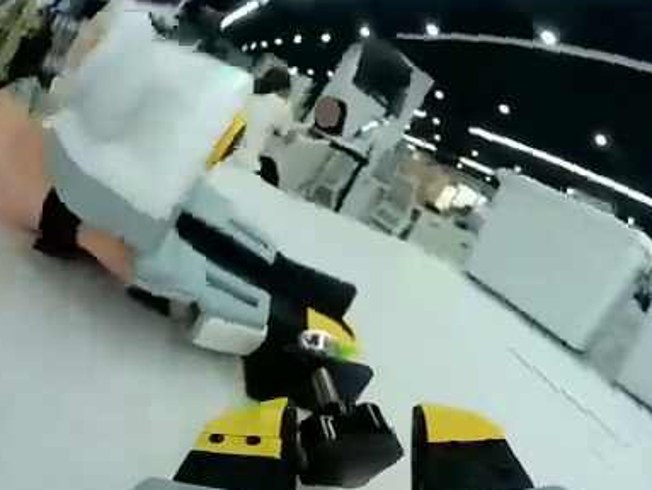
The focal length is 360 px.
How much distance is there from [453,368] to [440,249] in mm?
2640

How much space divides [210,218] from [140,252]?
0.164ft

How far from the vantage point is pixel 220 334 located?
0.147 meters

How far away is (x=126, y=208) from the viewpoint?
0.113 metres

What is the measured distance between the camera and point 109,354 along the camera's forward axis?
5.04 inches

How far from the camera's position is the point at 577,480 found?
17.0 centimetres

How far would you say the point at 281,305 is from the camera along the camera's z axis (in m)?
0.171

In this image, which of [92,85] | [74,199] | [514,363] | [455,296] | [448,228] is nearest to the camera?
[92,85]

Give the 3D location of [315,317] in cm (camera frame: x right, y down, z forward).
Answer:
(-0.5, 3.7, 18.1)

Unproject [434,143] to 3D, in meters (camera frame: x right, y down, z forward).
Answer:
(1.552, -1.456, 4.844)

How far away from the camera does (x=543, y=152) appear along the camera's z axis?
419.7 cm

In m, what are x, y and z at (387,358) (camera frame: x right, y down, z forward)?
(0.045, 0.085, 0.256)

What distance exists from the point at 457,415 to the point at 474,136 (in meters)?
5.222

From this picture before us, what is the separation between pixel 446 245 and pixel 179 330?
2819mm

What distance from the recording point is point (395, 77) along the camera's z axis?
6.772ft

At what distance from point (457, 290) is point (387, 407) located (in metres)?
0.461

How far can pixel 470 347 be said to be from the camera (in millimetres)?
353

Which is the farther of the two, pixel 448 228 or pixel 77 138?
pixel 448 228

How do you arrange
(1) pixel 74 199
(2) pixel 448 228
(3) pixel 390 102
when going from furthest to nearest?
(2) pixel 448 228
(3) pixel 390 102
(1) pixel 74 199

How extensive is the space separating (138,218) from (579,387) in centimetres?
53.6

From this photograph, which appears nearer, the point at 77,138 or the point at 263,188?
the point at 77,138

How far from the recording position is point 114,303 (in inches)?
6.22
